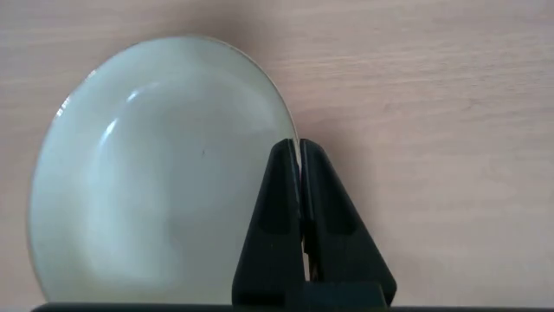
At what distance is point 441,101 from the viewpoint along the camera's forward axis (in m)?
0.174

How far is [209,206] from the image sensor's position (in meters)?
0.166

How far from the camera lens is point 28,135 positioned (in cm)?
22.5

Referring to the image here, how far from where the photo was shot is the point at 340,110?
184mm

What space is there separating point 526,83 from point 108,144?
0.259 m

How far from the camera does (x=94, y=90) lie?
0.559 ft

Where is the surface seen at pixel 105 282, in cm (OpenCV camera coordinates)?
(-9.6, 7.1, 15.7)

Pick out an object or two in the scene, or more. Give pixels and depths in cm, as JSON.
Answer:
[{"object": "small bowl", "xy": [156, 173], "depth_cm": 17.3}]

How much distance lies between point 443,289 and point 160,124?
0.629 ft

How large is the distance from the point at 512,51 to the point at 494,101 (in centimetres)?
3.5

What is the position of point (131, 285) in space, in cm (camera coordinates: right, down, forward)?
(-8.2, 7.2, 15.8)

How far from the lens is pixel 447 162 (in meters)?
0.168

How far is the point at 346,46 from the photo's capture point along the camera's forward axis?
19.0 centimetres

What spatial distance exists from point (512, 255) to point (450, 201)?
1.62 inches

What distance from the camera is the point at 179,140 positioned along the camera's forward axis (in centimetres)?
17.1
